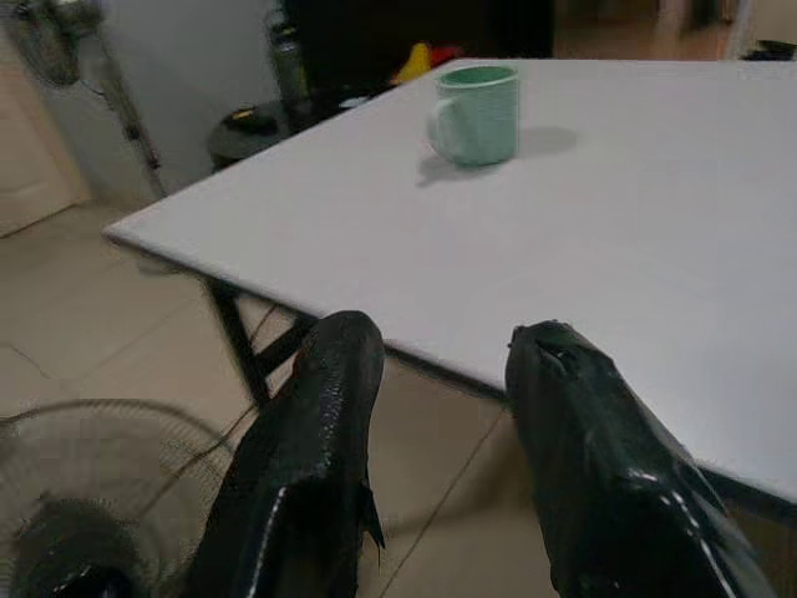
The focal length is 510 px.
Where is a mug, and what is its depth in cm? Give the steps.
Location: (476, 115)
Edges: (432, 116), (518, 116)
Apparent span = 518 − 432 = 86 px
Real span ≈ 8.5 cm
Depth = focal length × real span ÷ apparent span = 510 × 8.5 ÷ 86 = 50.4 cm
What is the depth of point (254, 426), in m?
0.069
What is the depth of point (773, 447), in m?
0.213
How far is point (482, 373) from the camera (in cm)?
27.0
